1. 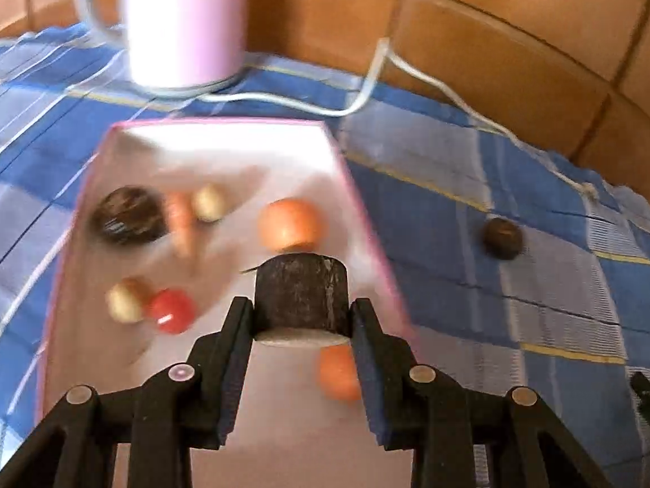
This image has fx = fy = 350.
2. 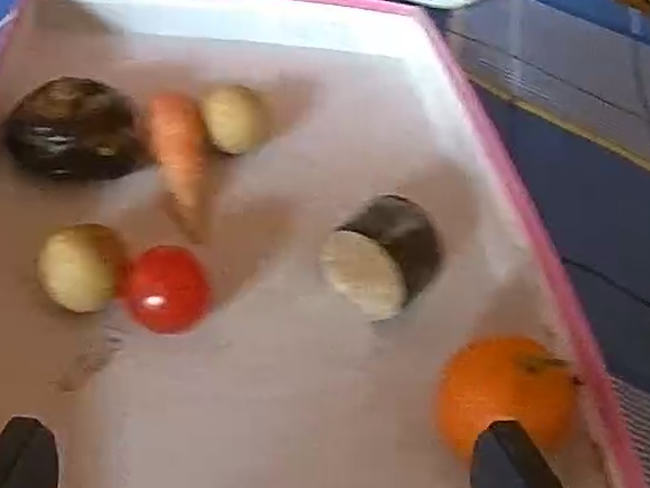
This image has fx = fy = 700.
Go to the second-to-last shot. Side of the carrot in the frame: left.
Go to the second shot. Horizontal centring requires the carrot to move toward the right.
